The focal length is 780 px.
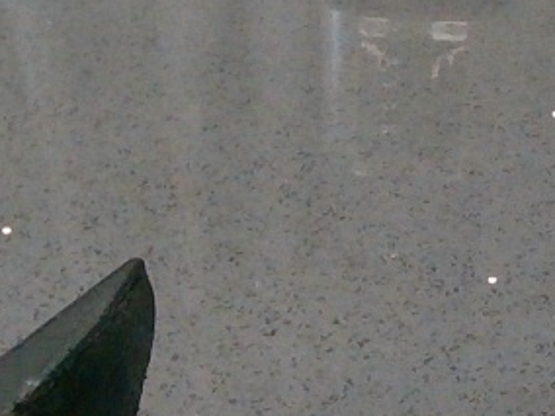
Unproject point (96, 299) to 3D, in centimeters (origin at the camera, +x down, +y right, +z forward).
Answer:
(1.0, -2.0, 9.4)

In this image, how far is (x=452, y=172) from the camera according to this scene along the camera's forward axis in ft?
1.209

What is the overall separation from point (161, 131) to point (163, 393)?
17.1cm

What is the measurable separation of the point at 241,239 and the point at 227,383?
78mm

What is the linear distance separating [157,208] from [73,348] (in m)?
0.276

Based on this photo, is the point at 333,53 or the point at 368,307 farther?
the point at 333,53

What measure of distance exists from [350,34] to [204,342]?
0.879ft

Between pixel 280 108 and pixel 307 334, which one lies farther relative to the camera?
pixel 280 108

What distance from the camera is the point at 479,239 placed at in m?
0.329

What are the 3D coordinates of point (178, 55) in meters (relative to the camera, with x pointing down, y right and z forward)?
(-0.092, -0.059, 0.478)

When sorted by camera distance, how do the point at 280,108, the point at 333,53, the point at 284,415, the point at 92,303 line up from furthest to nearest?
1. the point at 333,53
2. the point at 280,108
3. the point at 284,415
4. the point at 92,303

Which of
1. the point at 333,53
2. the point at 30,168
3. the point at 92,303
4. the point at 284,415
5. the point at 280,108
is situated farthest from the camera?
the point at 333,53

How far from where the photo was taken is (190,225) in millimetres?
348

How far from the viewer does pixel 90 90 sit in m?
0.448

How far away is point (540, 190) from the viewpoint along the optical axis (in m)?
0.355

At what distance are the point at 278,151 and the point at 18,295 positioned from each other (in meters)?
0.136

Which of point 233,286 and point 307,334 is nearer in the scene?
point 307,334

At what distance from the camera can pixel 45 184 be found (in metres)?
0.378

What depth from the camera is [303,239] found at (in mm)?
336

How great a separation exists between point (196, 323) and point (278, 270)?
0.131 ft

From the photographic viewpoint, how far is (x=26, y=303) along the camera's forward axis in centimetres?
31.5

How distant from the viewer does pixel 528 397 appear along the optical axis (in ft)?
0.855

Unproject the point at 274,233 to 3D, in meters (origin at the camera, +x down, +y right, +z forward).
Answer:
(0.010, 0.000, 0.341)
